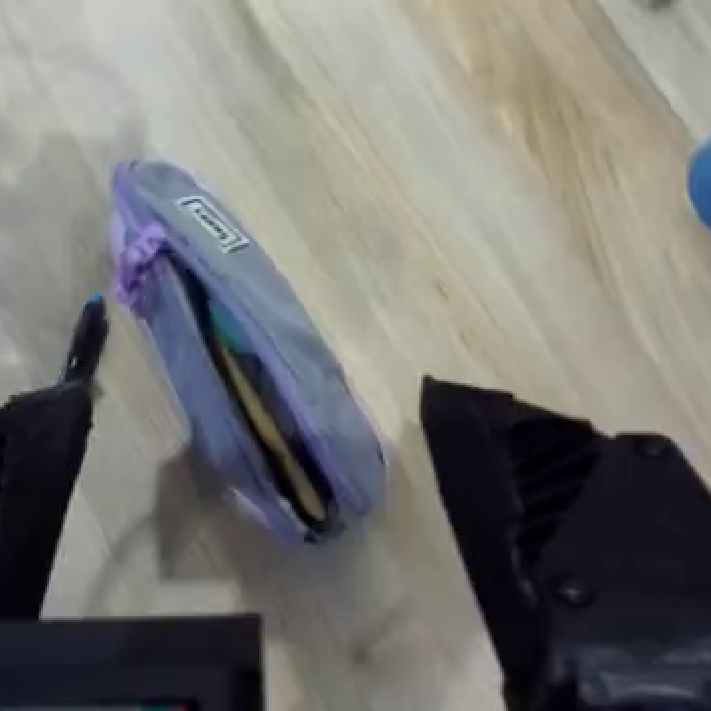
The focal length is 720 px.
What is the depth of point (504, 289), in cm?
41.7
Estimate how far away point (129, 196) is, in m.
0.353
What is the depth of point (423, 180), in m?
0.429
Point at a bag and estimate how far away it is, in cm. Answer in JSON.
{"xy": [283, 437], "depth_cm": 36.1}
